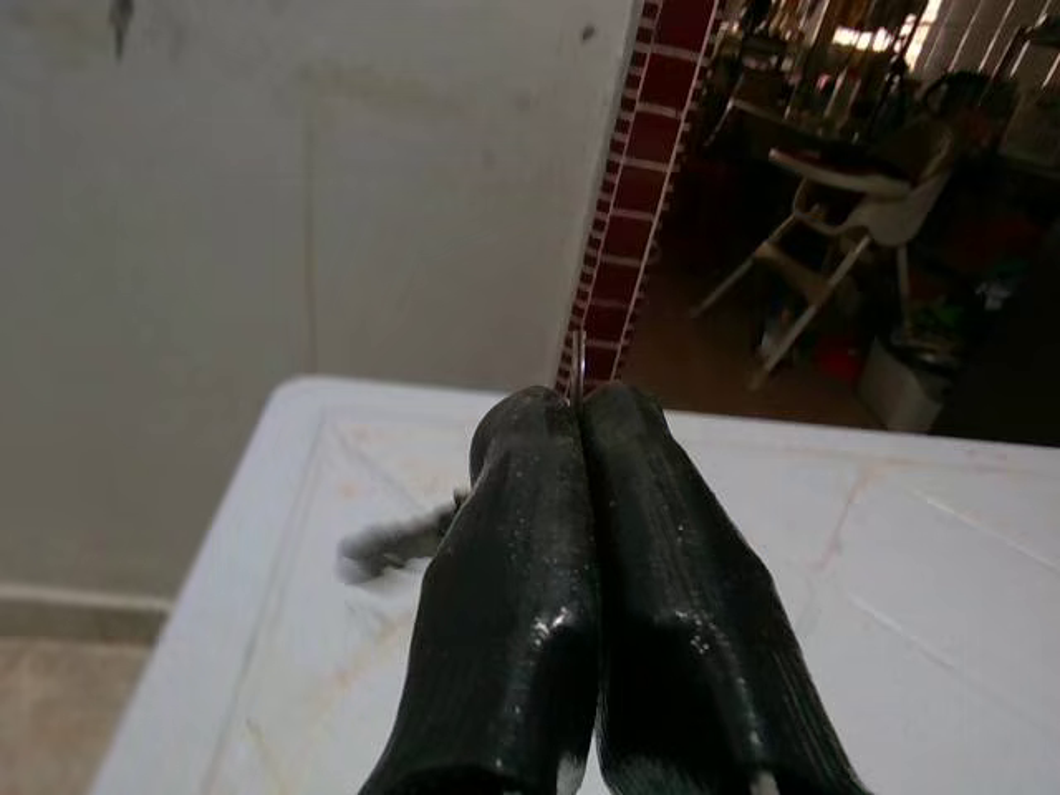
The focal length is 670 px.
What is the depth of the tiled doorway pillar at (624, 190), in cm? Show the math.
Actual span ≈ 7.1 cm
Endpoints: (600, 185), (666, 201)
Span in the image = sqrt((666 - 600)^2 + (201 - 185)^2) = 68 px
Depth = focal length * actual span / span in the image = 670 * 7.1 / 68 = 70.0 cm
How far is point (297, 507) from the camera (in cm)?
27.1
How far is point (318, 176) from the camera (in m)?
0.712
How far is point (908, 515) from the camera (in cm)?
34.4
